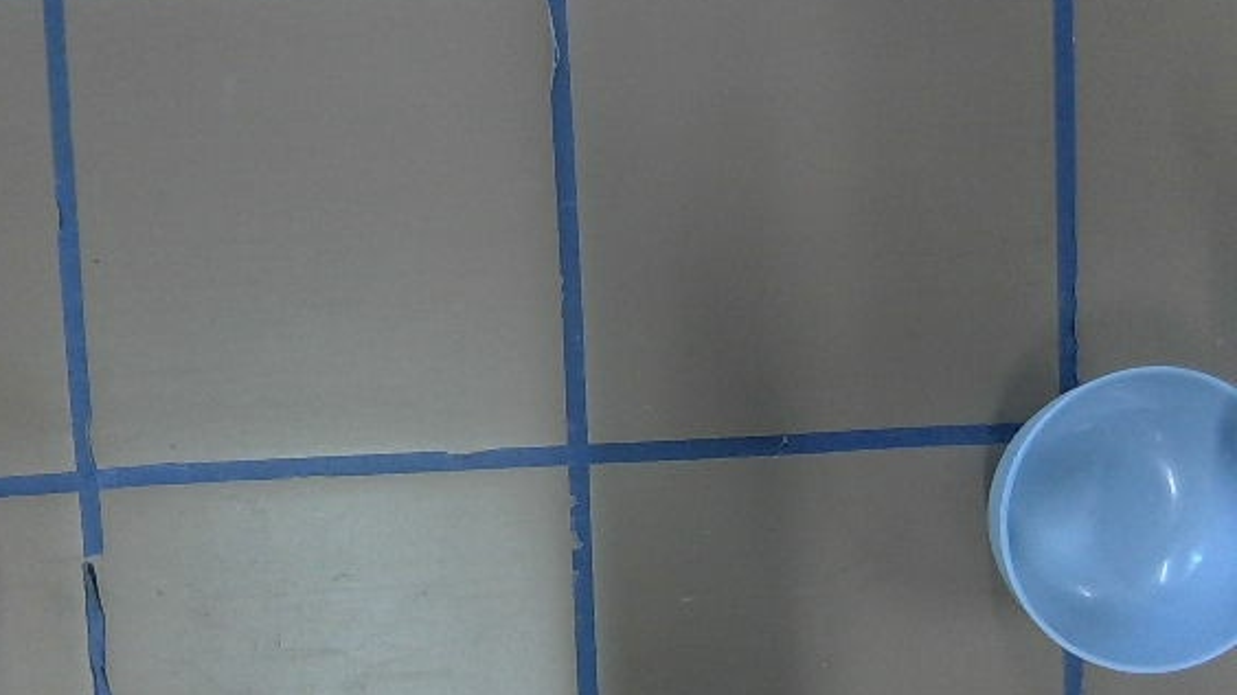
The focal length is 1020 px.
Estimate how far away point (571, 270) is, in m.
0.491
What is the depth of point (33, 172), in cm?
48.9
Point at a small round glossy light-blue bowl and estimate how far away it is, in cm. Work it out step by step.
Pixel: (1113, 500)
Edges: (1113, 376), (1113, 667)
Size in pixels = 667 - 376 = 291 px
Real size ~ 12.9 cm
Depth = focal length * real size / size in pixels = 1020 * 12.9 / 291 = 45.2 cm
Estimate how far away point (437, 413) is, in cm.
49.6
